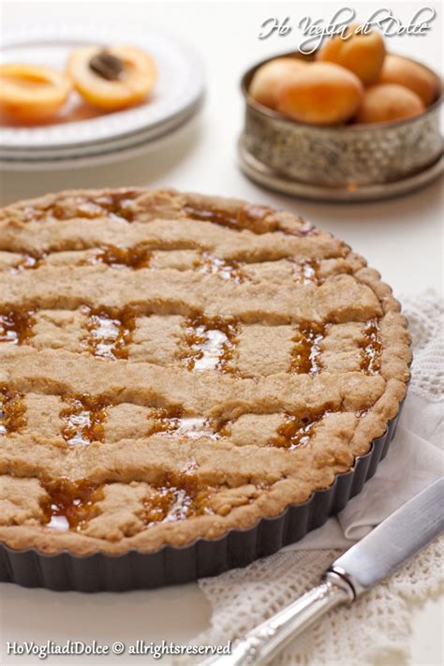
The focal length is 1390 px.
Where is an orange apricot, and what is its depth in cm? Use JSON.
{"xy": [112, 75], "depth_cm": 80.1}
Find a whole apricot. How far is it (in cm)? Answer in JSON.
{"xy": [321, 95], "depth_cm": 72.1}
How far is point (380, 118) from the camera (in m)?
0.74
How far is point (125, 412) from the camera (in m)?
0.59
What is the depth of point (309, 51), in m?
0.78
